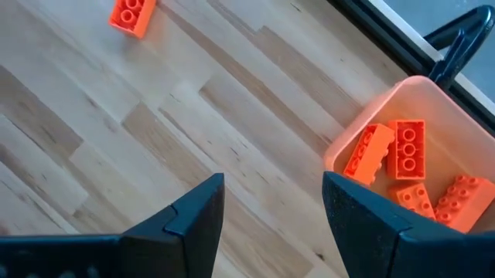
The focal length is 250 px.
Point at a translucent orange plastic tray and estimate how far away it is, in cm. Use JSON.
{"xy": [459, 142], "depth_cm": 26.7}
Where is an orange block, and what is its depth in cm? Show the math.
Position in the image: (370, 151)
Opposite edges: (356, 146), (381, 158)
Size in the image = sqrt((381 - 356)^2 + (158 - 146)^2) = 28 px
Actual size ≈ 3.0 cm
Depth = focal length * actual size / size in the image = 250 * 3.0 / 28 = 26.8 cm
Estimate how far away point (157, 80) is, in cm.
30.2
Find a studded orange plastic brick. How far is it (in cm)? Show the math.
Position in the image: (406, 164)
Opposite edges: (406, 120), (406, 179)
Size in the image = 179 - 120 = 59 px
Actual size ≈ 6.6 cm
Depth = focal length * actual size / size in the image = 250 * 6.6 / 59 = 28.0 cm
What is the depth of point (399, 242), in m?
0.059
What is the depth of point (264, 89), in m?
0.300
